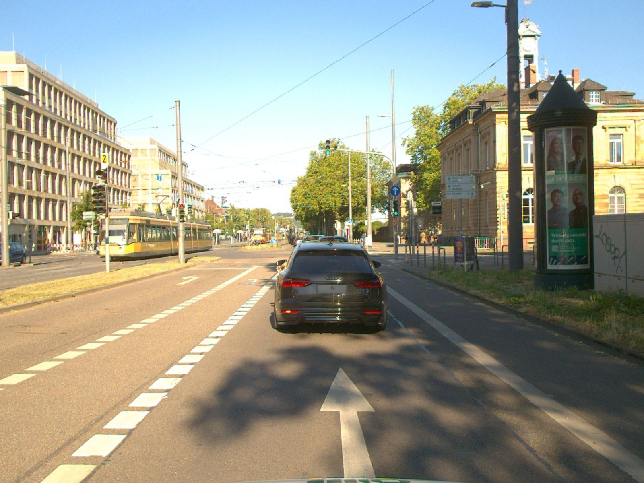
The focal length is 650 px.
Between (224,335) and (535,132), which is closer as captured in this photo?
(224,335)

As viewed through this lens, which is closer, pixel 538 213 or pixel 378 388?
pixel 378 388

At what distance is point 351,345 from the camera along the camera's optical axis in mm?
8963

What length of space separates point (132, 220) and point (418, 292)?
3159 cm

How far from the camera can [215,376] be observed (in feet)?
23.2

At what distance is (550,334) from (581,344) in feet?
3.01

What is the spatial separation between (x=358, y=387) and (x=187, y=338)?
395 cm

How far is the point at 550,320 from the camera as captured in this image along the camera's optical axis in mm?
11146

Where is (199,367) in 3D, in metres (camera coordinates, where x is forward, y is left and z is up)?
(7.62, 1.44, -1.40)

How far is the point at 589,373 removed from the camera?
24.0 feet

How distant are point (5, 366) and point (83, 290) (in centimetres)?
950

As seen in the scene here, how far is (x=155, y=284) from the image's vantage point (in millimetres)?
20023

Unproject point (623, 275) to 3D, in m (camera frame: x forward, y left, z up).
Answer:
(13.22, -6.13, -0.67)

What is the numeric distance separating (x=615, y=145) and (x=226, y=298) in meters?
43.6

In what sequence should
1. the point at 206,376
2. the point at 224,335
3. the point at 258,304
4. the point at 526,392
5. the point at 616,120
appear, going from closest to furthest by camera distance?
the point at 526,392, the point at 206,376, the point at 224,335, the point at 258,304, the point at 616,120

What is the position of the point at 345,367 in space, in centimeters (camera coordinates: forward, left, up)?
(761, -28, -141)

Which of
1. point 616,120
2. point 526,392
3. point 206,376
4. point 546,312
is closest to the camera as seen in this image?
point 526,392

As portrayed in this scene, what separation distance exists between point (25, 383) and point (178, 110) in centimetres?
3090

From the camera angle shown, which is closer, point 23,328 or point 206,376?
point 206,376

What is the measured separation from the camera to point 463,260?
71.3ft

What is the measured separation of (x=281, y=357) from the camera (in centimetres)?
821

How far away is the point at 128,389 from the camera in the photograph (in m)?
6.50

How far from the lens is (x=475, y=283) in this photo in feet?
57.7
